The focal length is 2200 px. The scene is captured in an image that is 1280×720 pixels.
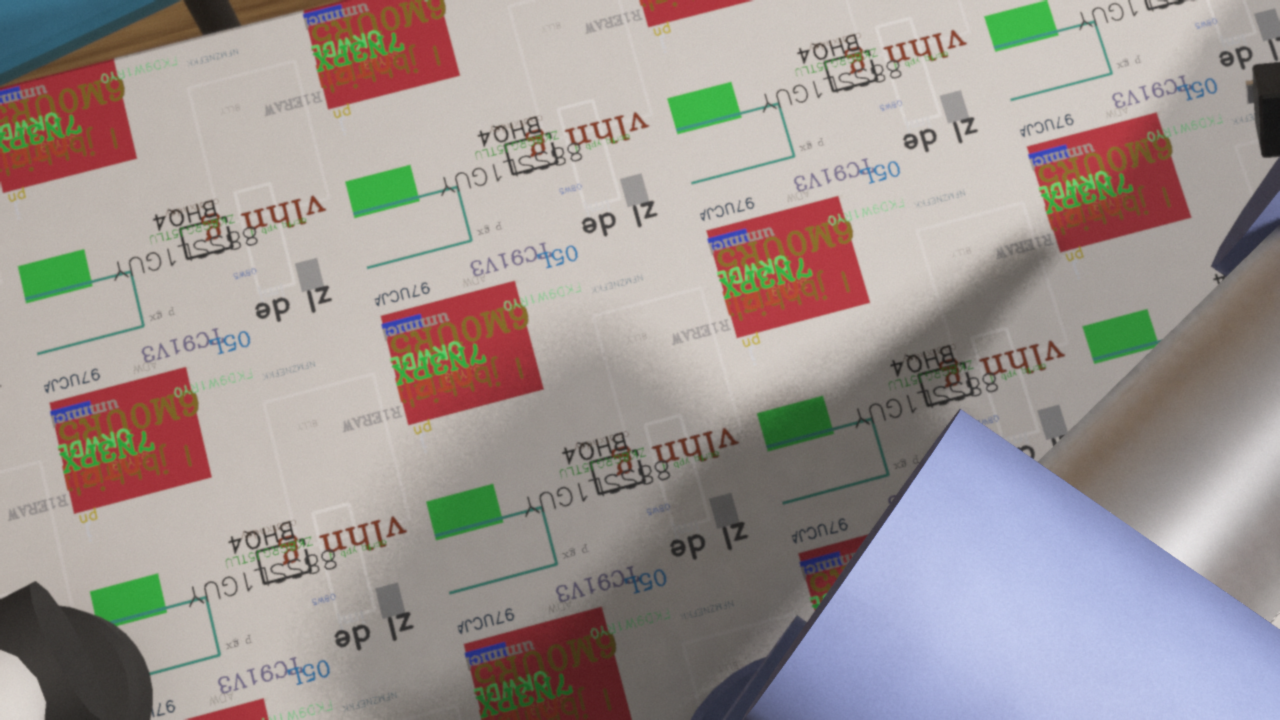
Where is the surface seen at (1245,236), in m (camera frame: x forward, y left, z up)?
(0.726, -0.200, 0.041)

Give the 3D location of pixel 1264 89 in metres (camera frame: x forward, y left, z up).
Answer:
(0.865, -0.246, 0.107)

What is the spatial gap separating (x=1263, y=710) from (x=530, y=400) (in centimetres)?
56.6

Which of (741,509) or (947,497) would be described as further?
(741,509)

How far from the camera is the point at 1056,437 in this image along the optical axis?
102.7 cm

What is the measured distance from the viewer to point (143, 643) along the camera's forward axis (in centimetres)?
100.8

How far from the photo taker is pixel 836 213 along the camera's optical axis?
41.28 inches

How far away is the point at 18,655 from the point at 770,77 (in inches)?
17.52

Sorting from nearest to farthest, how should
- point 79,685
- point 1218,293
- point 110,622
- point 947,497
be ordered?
1. point 947,497
2. point 1218,293
3. point 79,685
4. point 110,622

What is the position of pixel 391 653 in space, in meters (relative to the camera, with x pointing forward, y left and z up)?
(1.007, 0.114, -0.135)

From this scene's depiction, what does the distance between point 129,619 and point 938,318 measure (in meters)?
0.402

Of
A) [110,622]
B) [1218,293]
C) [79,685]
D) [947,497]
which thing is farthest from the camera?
[110,622]

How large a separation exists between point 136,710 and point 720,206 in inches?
14.00

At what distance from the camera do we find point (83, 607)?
101.1 cm

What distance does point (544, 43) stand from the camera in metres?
1.065

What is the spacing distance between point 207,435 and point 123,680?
123 mm

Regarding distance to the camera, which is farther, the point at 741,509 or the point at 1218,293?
the point at 741,509

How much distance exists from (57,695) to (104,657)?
0.107 m

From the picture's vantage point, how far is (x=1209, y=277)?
3.421 feet

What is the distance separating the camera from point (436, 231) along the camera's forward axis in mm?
1046

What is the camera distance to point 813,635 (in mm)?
507

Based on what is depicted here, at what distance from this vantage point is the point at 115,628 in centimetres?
99.1
